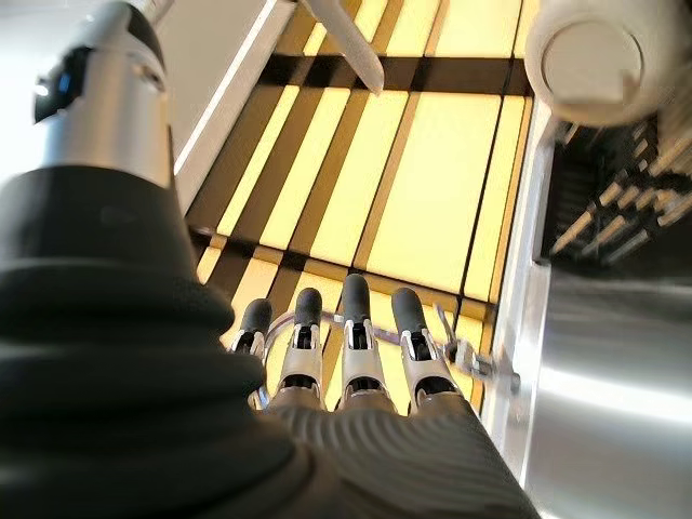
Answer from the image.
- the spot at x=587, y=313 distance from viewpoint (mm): 479
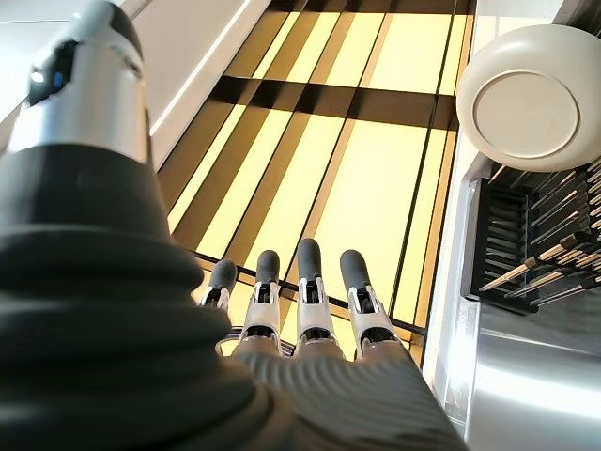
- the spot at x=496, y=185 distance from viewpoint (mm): 484
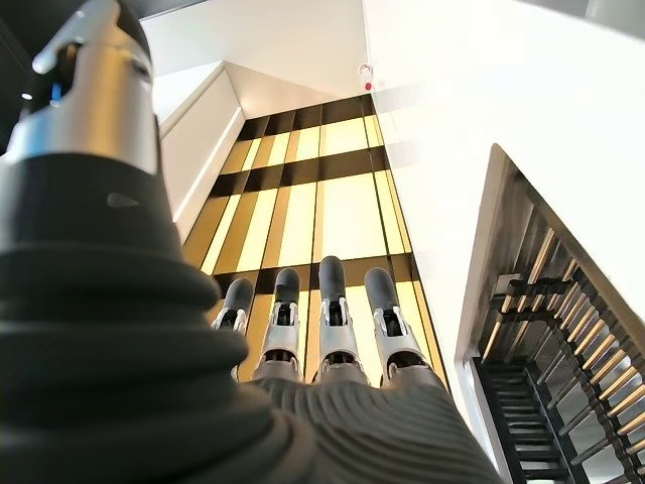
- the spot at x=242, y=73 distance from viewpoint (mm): 1550
